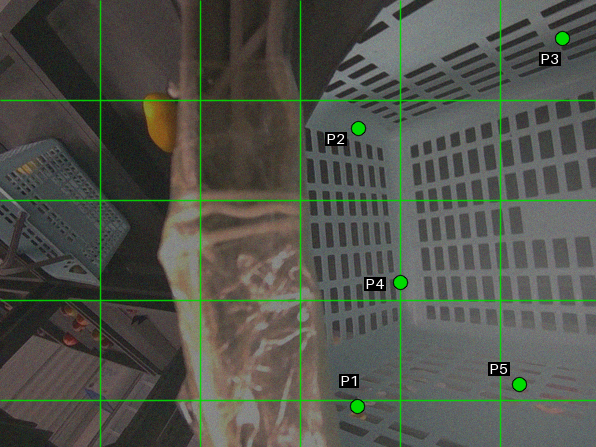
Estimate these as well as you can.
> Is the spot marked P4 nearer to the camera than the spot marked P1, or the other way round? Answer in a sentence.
When the spot marked P1 and the spot marked P4 are compared by distance to the camera, the closer is the spot marked P1.
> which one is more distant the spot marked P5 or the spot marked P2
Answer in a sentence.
Comparing how far the spot marked P5 and the spot marked P2 are from the camera, the farther is the spot marked P2.
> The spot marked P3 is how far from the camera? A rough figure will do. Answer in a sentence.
In this image, the depth of the spot marked P3 is roughly 24cm.
